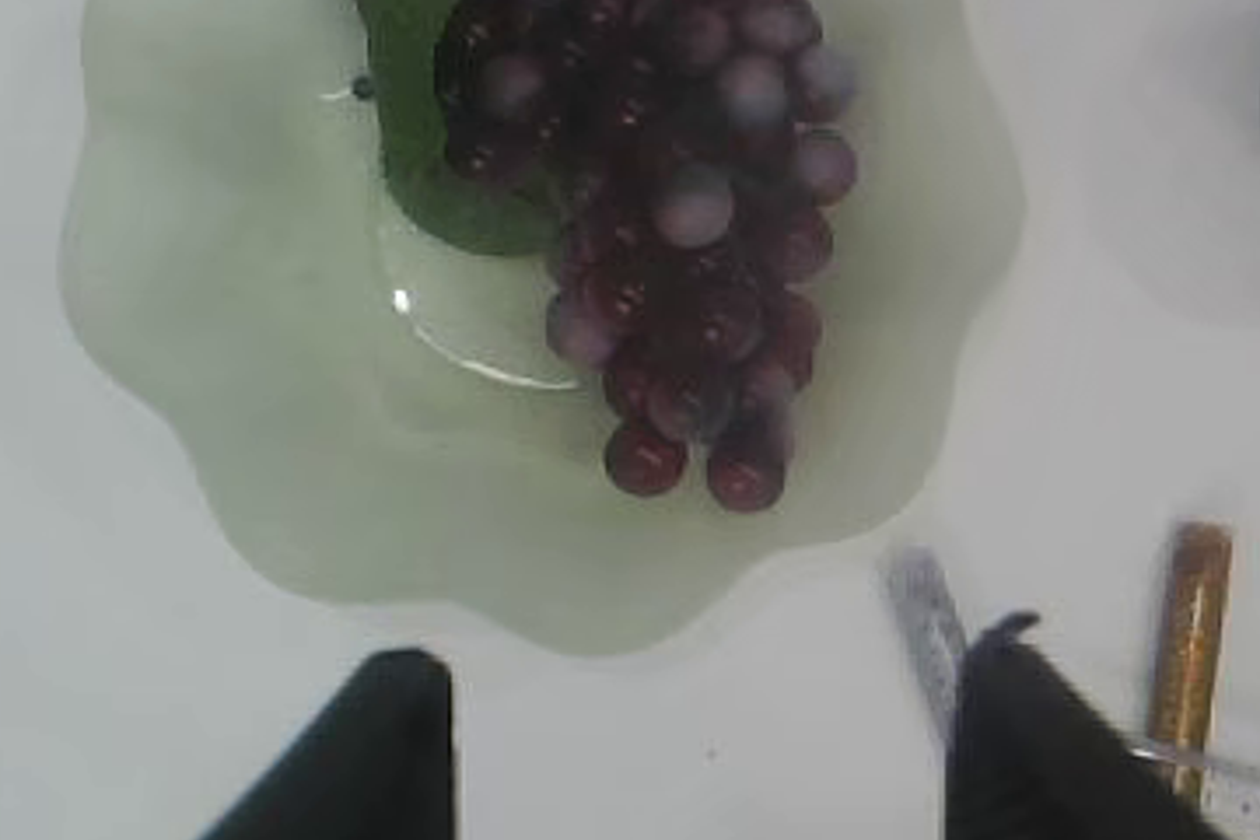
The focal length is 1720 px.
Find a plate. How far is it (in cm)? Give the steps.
Position in the image: (365, 400)
Opposite edges: (85, 81), (995, 276)
Apparent span = sqrt((995 - 85)^2 + (276 - 81)^2) = 931 px
True span ≈ 21.1 cm
Depth = focal length * true span / apparent span = 1720 * 21.1 / 931 = 39.0 cm
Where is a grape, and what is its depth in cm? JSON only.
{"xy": [824, 166], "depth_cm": 39.2}
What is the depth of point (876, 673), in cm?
43.5
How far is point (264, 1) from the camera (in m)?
0.412
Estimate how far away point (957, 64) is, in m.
0.403
